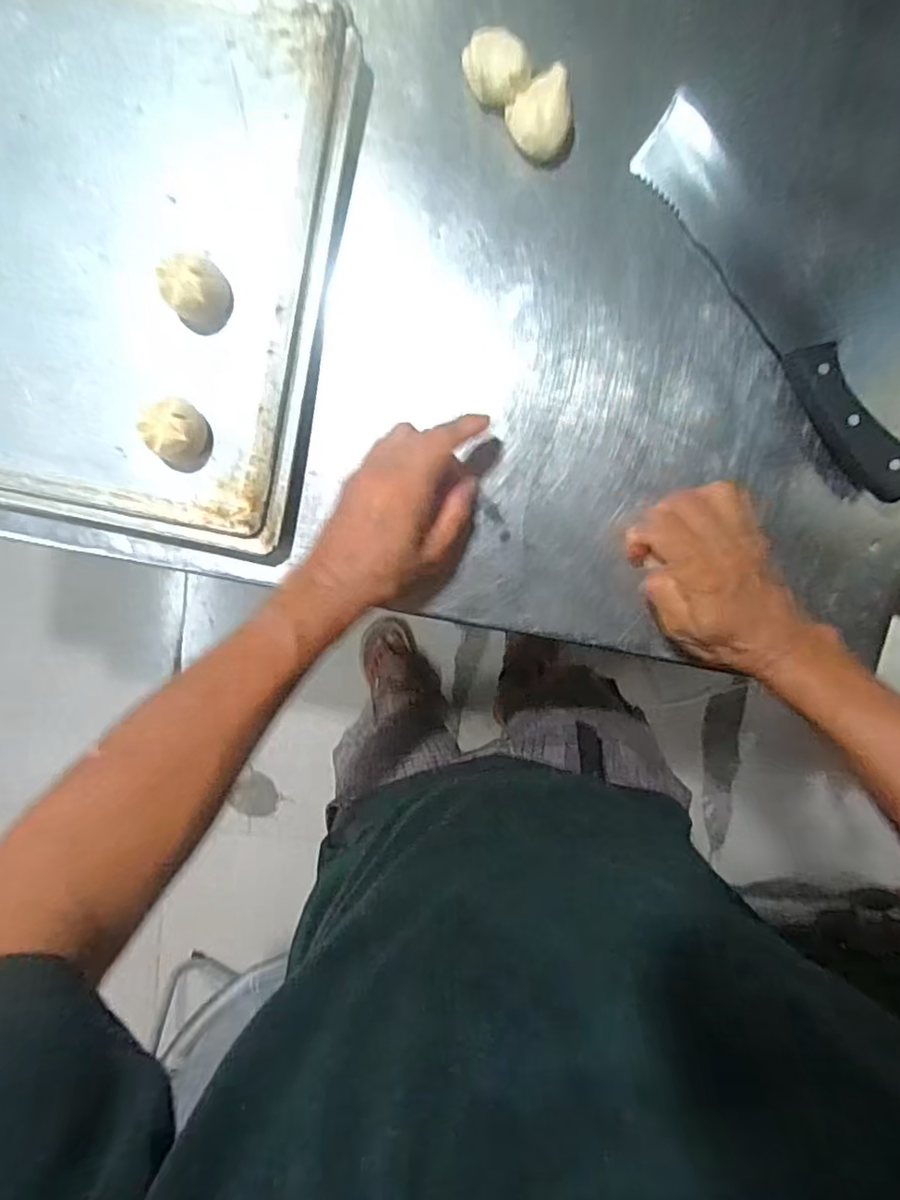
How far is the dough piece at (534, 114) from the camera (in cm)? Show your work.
Endpoints: (548, 67), (548, 164)
True span ≈ 6.3 cm
Span in the image = 164 - 67 = 97 px
Focal length ≈ 620 px
Distance = focal length × true span / span in the image = 620 × 6.3 / 97 = 40.3 cm
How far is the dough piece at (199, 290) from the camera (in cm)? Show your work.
Endpoints: (163, 259), (222, 330)
True span ≈ 5.8 cm
Span in the image = √((222 - 163)² + (330 - 259)²) = 92 px
Distance = focal length × true span / span in the image = 620 × 5.8 / 92 = 39.1 cm
